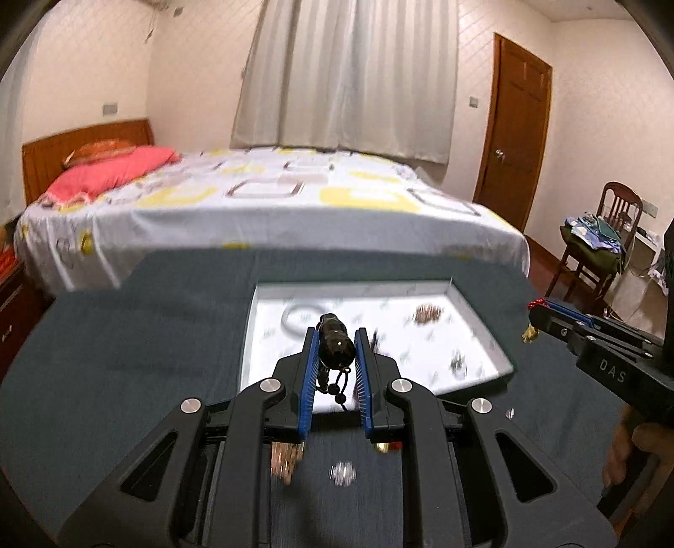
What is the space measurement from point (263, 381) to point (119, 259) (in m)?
0.779

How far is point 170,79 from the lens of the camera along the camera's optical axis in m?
1.335

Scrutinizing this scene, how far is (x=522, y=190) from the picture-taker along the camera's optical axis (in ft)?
6.598

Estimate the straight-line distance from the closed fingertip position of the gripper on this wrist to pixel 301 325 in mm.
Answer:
228

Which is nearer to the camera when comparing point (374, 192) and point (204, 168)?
point (374, 192)

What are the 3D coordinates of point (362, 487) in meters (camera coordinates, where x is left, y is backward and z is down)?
(-0.022, -0.172, 0.193)

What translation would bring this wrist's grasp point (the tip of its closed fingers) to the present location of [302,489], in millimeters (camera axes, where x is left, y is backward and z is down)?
(31, -37, 155)

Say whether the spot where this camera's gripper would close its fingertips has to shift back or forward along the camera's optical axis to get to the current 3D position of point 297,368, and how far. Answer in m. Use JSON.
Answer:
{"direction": "back", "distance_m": 0.040}

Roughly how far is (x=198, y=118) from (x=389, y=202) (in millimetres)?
1850

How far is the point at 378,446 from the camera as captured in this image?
0.682 ft

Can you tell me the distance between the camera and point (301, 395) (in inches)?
3.02

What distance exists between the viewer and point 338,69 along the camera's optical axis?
1.420m

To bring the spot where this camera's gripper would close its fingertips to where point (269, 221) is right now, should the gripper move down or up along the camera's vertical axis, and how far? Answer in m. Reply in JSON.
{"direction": "up", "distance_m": 0.153}

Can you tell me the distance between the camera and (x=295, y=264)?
0.521 metres

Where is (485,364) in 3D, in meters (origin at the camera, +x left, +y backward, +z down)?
(-0.206, -0.302, 0.128)

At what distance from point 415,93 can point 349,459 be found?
6.864ft

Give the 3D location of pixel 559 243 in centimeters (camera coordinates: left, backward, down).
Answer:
(-220.2, -187.1, -28.3)

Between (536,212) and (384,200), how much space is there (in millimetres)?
2493

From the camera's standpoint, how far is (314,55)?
135.6 cm

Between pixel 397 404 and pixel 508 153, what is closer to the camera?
pixel 397 404

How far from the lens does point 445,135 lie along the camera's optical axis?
1.725 meters

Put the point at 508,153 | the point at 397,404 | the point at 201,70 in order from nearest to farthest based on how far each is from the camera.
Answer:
the point at 397,404 → the point at 201,70 → the point at 508,153

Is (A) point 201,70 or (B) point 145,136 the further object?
(B) point 145,136

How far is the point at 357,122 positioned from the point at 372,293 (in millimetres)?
1675

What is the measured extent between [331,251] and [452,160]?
185.9cm

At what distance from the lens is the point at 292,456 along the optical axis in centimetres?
19.4

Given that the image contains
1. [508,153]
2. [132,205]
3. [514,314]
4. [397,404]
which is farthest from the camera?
[508,153]
